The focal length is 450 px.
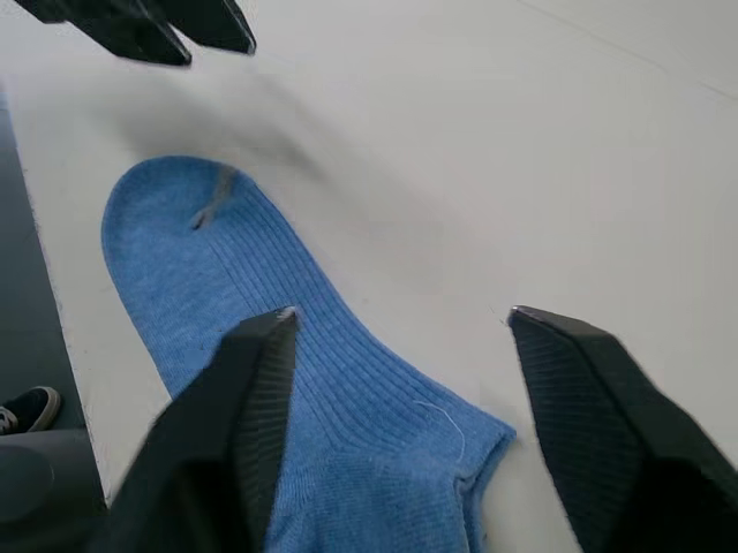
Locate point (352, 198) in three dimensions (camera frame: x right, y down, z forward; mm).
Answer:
(-8, -40, 234)

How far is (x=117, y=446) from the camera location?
167mm

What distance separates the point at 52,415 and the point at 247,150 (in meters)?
0.943

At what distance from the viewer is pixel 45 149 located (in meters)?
0.280

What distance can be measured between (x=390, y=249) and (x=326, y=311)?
0.045 meters

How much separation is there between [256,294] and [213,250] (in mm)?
35

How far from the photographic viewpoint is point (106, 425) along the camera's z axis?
0.172 meters

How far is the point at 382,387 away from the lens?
165 millimetres

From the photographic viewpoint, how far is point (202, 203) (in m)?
0.234

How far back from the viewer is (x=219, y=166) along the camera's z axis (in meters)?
0.252

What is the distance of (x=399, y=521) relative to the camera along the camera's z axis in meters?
0.131

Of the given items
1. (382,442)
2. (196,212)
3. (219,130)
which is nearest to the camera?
(382,442)

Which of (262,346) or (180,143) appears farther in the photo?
(180,143)

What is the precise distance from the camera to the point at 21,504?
291mm

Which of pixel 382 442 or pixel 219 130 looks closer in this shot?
pixel 382 442

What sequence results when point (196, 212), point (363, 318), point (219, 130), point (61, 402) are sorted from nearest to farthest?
point (363, 318), point (196, 212), point (219, 130), point (61, 402)

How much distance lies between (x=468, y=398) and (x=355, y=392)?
41 millimetres

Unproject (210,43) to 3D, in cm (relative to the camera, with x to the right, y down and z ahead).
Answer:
(-7.7, -11.4, 21.9)

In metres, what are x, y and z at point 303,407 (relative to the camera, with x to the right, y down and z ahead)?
(-0.023, 0.047, 0.162)

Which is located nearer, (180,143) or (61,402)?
(180,143)

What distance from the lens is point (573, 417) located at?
0.074 meters

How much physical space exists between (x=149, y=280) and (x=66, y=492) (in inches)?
8.26

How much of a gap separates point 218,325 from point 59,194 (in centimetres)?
14.8
